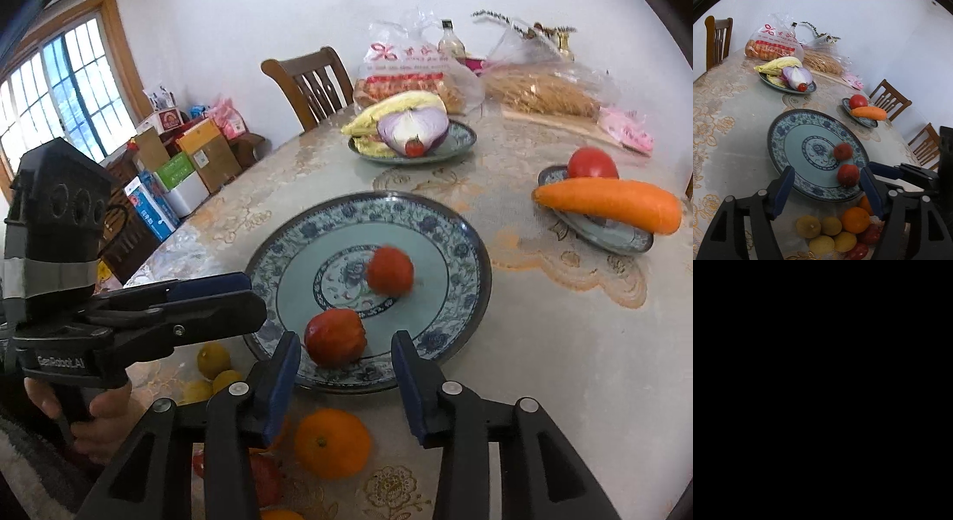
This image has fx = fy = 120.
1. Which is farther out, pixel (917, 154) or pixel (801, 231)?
pixel (917, 154)
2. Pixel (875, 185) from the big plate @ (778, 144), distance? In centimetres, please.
12.9
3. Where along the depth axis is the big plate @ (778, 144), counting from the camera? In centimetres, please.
15.7
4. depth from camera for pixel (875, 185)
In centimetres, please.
8.2
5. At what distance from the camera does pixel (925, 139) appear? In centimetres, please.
85.6
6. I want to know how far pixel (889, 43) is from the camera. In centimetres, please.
106.0
